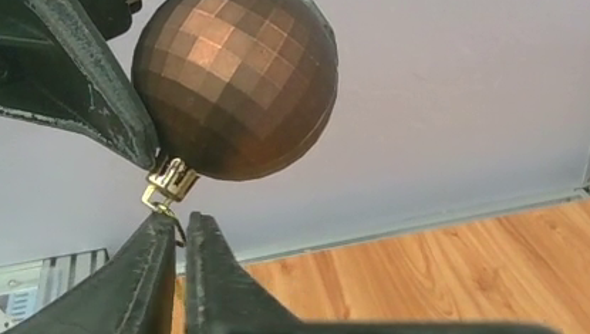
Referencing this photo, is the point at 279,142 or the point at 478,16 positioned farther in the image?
the point at 478,16

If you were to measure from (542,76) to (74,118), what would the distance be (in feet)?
2.61

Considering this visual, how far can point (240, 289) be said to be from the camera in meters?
0.10

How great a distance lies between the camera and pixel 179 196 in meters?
0.14

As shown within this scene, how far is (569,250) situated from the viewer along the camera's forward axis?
804mm

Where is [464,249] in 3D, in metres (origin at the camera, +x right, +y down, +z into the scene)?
(0.210, 0.104, 0.817)

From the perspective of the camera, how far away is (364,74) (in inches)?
30.89

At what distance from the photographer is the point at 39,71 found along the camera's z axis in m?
0.16

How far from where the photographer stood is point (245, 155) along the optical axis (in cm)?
12.8

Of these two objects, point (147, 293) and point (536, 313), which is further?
point (536, 313)

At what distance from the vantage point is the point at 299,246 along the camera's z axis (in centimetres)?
88.2

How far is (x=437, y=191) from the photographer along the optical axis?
917mm

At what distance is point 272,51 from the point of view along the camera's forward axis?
124mm

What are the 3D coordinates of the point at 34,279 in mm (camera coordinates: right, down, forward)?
(-359, 156, 801)

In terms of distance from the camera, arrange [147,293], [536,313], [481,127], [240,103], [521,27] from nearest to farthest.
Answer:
[147,293]
[240,103]
[536,313]
[521,27]
[481,127]

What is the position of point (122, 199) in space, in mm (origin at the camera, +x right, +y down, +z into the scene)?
(-235, 45, 808)

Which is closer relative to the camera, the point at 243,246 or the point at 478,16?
the point at 478,16

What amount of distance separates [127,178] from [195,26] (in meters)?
0.69

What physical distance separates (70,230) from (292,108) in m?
0.76

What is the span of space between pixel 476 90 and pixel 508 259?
21.8 cm

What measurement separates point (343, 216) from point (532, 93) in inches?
11.82

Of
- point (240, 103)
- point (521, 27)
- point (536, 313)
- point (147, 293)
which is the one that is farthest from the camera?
point (521, 27)

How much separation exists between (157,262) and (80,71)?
6.1cm
